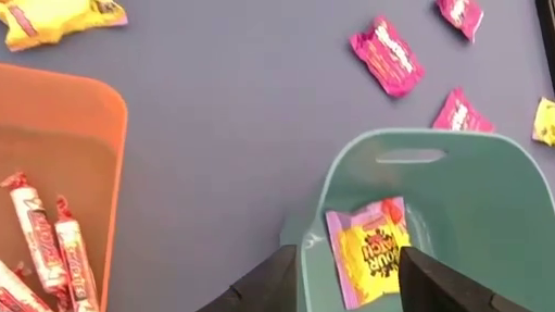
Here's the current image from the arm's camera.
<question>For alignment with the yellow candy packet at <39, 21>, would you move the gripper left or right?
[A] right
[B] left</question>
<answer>[B] left</answer>
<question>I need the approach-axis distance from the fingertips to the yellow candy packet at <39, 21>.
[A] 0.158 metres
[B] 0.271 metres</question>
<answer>[A] 0.158 metres</answer>
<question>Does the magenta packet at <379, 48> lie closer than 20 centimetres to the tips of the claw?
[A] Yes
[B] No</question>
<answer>[B] No</answer>
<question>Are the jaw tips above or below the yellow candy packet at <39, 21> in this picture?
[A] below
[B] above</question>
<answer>[A] below</answer>
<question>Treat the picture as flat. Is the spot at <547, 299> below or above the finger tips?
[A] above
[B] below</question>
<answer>[B] below</answer>
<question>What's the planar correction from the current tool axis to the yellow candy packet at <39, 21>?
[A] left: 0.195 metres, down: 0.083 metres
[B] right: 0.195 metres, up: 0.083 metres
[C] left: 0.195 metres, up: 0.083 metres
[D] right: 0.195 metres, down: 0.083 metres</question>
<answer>[C] left: 0.195 metres, up: 0.083 metres</answer>
